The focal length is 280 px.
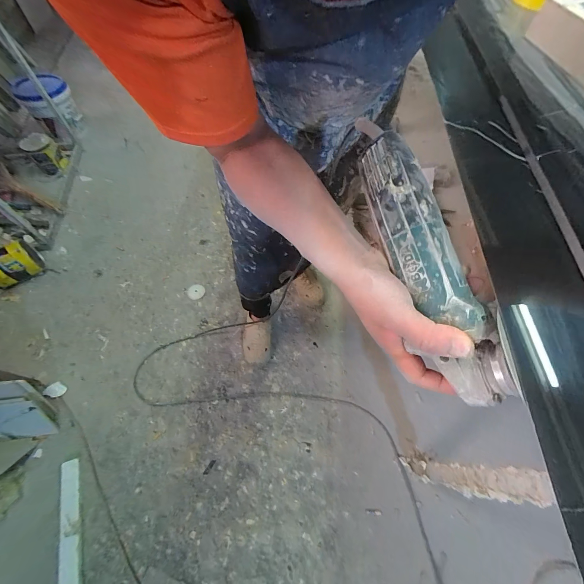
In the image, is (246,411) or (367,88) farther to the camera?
(246,411)

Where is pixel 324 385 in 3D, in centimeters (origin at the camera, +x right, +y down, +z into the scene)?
(12.2, 35.0, 103.5)

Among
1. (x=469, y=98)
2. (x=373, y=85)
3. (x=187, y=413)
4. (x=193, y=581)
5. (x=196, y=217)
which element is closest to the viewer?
(x=373, y=85)

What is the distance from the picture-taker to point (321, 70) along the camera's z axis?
1.002 feet

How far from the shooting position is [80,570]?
74.5 centimetres

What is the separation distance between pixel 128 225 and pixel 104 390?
2.824 feet

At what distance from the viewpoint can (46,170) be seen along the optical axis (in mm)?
1534

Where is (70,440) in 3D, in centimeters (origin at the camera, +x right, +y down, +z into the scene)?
(-75.3, 50.5, 93.7)

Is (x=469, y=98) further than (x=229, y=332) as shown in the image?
No

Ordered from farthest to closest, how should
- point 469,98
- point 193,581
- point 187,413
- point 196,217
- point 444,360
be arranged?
point 196,217
point 187,413
point 193,581
point 469,98
point 444,360

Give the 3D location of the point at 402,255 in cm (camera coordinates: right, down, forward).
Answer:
(10.1, -3.3, 25.2)

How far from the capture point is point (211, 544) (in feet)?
2.592

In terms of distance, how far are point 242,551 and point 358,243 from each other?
37.78 inches

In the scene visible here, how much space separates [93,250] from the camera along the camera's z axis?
1331 millimetres

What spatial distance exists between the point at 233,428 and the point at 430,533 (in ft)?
2.207

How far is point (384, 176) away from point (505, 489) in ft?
2.146

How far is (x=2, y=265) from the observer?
1.123m

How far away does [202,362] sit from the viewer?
1067 mm

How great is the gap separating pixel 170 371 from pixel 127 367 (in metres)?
0.168

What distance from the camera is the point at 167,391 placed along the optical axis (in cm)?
101.4

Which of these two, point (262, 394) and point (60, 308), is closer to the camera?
point (262, 394)

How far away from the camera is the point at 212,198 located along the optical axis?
1.527 meters

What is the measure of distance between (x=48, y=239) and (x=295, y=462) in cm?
148.7
